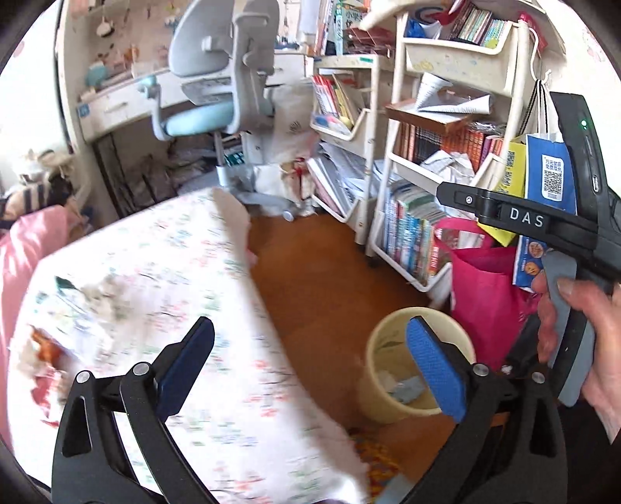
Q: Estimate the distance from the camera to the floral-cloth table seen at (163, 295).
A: ~9.9 in
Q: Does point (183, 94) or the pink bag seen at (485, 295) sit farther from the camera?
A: point (183, 94)
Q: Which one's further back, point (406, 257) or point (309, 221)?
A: point (309, 221)
